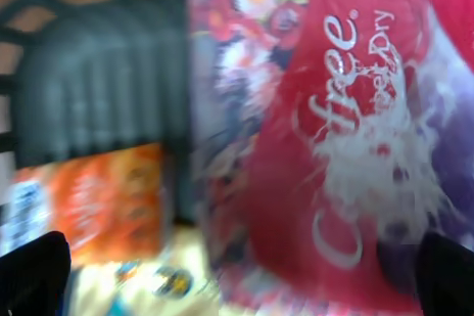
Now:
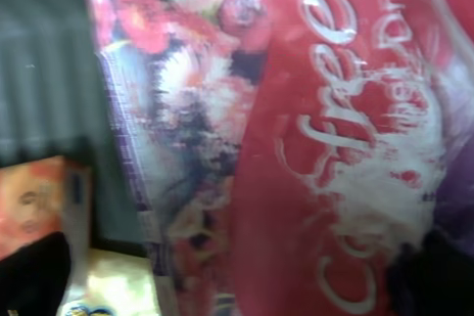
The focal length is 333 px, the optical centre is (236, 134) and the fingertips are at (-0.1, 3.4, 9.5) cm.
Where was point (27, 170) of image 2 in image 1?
[133, 152]
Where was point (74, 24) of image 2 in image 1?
[166, 38]
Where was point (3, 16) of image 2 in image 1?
[111, 32]
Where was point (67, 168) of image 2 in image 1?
[162, 152]
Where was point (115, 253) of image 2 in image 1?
[190, 227]
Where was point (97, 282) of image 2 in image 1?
[178, 249]
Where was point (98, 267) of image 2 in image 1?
[179, 237]
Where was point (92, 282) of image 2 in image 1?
[175, 248]
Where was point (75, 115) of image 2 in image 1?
[162, 114]
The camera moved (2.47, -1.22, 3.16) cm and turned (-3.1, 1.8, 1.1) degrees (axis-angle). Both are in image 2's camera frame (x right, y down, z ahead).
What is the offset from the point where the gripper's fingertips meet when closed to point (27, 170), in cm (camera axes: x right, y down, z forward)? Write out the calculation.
In image 1: (133, 152)
Lens distortion: small
Corrected for the turn = (133, 152) rotated by (3.1, -1.8, -1.1) degrees = (122, 136)
Parallax in x = 122 - 27 = 95 px
Pixels from centre = 122 - 236 = -114 px
Depth = (focal length * move right - pixels from centre * move ahead) / parallax = (333 * 2.47 - (-114) * 3.16) / 95 = (822.51 - (-360.24)) / 95 = 1182.75 / 95 = 12.4 cm
Right of the camera = (x - centre x) * depth / focal length = (27 - 236) * 12.4 / 333 = -7.8 cm
Down from the camera = (y - centre y) * depth / focal length = (170 - 134) * 12.4 / 333 = 1.3 cm
Offset = (right, down, depth) - fingertips = (-7.8, 1.3, 12.4) - (-0.1, 3.4, 9.5) = (-7.7, -2.1, 2.9) cm
Between the fingers? no
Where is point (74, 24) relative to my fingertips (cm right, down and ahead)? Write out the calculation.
In image 1: (166, 38)
Lens distortion: small
Corrected for the turn = (166, 38) rotated by (3.1, -1.8, -1.1) degrees = (152, 19)
Parallax in x = 152 - 74 = 78 px
Pixels from centre = 152 - 236 = -84 px
Depth = (focal length * move right - pixels from centre * move ahead) / parallax = (333 * 2.47 - (-84) * 3.16) / 78 = (822.51 - (-265.44)) / 78 = 1087.95 / 78 = 13.9 cm
Right of the camera = (x - centre x) * depth / focal length = (74 - 236) * 13.9 / 333 = -6.8 cm
Down from the camera = (y - centre y) * depth / focal length = (24 - 134) * 13.9 / 333 = -4.6 cm
Offset = (right, down, depth) - fingertips = (-6.8, -4.6, 13.9) - (-0.1, 3.4, 9.5) = (-6.7, -8.0, 4.4) cm
Between the fingers? no
